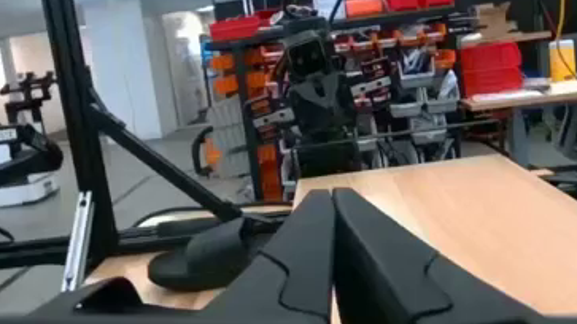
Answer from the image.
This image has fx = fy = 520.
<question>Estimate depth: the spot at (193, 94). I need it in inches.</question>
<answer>209.6 inches.</answer>
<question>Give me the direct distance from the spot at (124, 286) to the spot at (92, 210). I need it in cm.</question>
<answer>26.3 centimeters.</answer>
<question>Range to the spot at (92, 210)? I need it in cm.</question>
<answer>77.8 centimeters.</answer>
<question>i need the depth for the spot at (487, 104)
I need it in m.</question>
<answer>2.313 meters.</answer>
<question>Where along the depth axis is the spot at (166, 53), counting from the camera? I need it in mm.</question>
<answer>5255 millimeters.</answer>
